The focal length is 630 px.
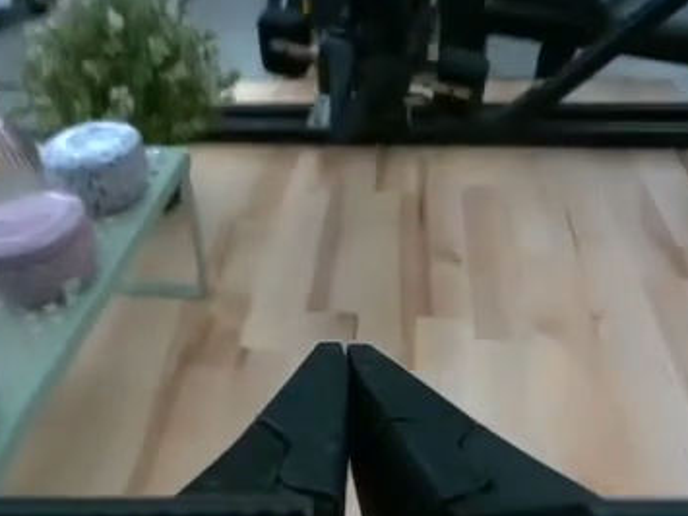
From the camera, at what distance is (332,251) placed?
590mm

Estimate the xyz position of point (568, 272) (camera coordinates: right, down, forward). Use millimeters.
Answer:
(196, 13, 571)

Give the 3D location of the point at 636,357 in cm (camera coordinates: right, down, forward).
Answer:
(21.9, 7.6, 49.3)

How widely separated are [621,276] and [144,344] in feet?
1.35

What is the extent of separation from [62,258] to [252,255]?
0.28 metres

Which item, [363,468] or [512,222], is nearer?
[363,468]

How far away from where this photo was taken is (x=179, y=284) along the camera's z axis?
0.55m

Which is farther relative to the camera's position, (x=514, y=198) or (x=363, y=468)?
(x=514, y=198)

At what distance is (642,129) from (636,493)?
48.3 cm

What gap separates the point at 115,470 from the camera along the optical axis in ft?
1.31

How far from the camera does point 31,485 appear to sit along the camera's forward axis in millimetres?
389

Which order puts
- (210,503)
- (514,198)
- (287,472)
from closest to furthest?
1. (210,503)
2. (287,472)
3. (514,198)

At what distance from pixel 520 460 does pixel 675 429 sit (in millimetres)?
437

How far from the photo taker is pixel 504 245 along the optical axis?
601 mm

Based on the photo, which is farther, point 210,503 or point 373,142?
point 373,142

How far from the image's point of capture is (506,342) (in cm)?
50.3

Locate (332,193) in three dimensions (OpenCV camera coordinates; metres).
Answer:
(-0.014, -0.069, 0.674)

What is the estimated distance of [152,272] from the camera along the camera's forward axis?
22.09 inches

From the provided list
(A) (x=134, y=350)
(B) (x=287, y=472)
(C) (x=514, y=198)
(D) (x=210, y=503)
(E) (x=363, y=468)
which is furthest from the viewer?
(C) (x=514, y=198)

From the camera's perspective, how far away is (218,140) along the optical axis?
2.543 feet

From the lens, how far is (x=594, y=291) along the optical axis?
0.55m

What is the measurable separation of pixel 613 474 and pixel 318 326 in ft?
0.76

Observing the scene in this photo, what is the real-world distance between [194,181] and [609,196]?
1.449 ft
